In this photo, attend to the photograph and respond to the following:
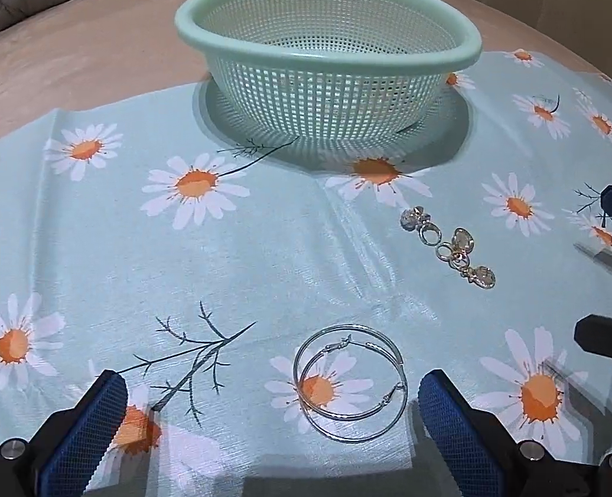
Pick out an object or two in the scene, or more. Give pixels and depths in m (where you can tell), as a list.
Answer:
- mint green mesh basket (331, 64)
- light blue daisy cloth (94, 265): 0.161 m

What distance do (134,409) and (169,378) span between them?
20mm

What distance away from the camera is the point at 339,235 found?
182 millimetres

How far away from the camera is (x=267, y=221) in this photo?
0.184 metres

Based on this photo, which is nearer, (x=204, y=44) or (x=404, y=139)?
(x=204, y=44)

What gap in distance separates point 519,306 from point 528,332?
0.015 meters

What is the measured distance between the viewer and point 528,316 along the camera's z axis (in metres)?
0.157

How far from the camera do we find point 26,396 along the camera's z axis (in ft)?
0.377

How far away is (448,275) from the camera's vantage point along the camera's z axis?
0.172 meters

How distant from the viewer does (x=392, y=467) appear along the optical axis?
0.116 meters

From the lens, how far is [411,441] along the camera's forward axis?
0.123 metres

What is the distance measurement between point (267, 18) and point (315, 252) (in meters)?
0.239

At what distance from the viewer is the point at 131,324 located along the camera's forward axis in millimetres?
145

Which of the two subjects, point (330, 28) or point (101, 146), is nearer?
point (101, 146)

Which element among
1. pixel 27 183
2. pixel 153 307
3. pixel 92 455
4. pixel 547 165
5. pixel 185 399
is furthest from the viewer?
pixel 547 165

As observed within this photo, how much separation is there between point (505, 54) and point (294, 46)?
264 mm

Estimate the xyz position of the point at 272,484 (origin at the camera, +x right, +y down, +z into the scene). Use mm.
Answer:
(-10, 85, 111)

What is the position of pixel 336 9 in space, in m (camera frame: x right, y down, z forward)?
(0.033, -0.223, 0.286)
